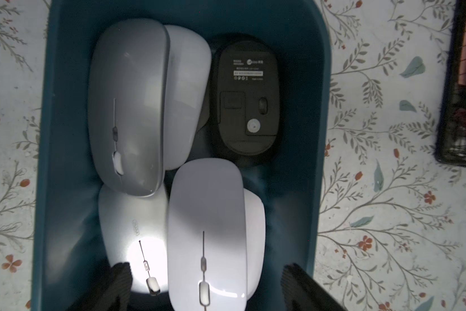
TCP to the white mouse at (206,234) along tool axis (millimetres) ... 34
